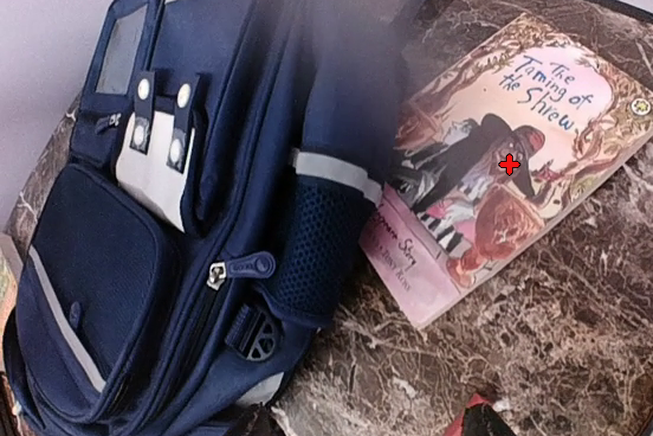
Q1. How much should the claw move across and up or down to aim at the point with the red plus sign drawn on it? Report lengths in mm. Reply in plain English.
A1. Move 79mm to the right and 23mm up to align with the point with the red plus sign drawn on it.

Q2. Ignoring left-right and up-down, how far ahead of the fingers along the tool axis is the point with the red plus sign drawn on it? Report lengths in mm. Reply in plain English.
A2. It's 149mm.

